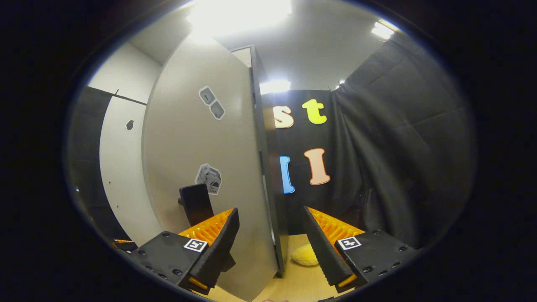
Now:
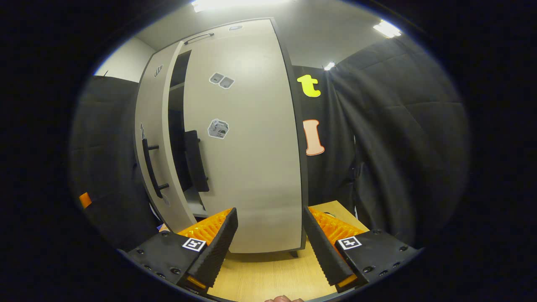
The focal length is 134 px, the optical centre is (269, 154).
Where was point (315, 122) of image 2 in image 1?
[320, 151]
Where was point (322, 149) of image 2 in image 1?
[327, 178]
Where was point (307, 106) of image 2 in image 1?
[312, 134]
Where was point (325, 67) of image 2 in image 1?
[332, 88]
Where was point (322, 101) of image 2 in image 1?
[329, 128]
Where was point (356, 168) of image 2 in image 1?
[364, 195]
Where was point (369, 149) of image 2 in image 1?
[376, 175]
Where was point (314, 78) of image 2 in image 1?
[319, 102]
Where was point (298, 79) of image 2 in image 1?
[303, 105]
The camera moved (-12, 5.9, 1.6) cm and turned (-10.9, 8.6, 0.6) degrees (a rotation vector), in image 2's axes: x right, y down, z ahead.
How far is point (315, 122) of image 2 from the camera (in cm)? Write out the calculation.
Match in image 1: (320, 151)
Lens distortion: too large to triangulate
Estimated depth ≈ 100.9 cm
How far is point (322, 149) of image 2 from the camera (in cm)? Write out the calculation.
Match in image 1: (327, 178)
Lens distortion: too large to triangulate
Estimated depth ≈ 103.0 cm
